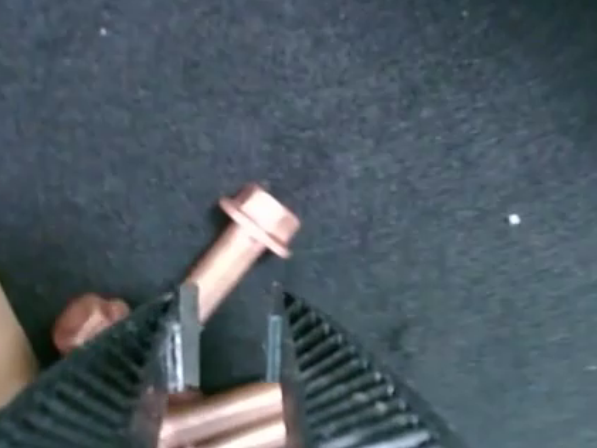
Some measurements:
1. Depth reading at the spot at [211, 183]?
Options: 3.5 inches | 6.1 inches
6.1 inches
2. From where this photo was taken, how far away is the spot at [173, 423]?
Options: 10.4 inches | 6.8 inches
6.8 inches
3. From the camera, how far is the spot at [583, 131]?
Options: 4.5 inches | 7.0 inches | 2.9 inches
7.0 inches
